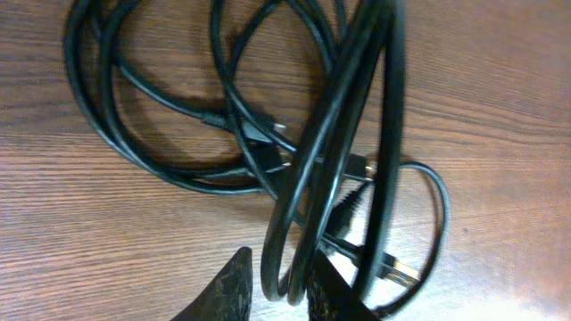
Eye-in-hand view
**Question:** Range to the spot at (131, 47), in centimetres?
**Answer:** 13.5

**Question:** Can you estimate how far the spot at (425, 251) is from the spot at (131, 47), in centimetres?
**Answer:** 25.3

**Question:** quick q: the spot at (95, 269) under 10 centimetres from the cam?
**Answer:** No

